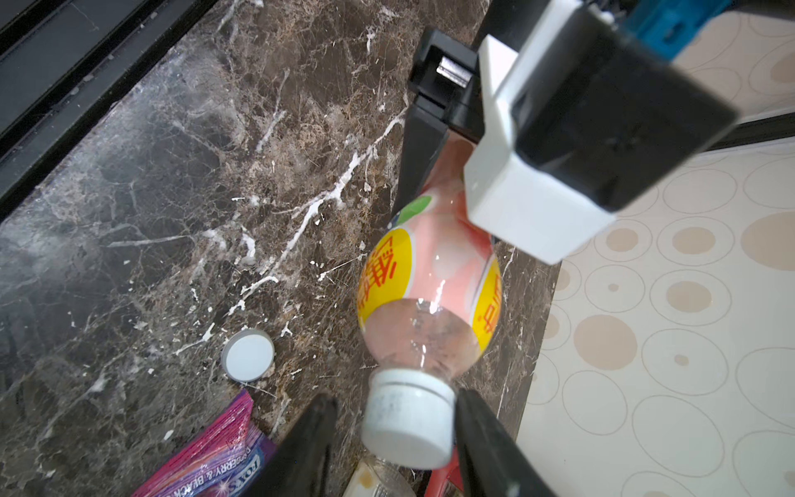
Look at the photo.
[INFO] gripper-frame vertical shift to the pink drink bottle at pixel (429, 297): 28 millimetres up
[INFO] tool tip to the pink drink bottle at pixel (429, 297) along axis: 20 millimetres
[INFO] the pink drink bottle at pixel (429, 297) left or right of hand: right
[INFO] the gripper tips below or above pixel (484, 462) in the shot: above
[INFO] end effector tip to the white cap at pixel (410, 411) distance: 12 millimetres
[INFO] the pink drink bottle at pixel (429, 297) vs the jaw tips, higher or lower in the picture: higher
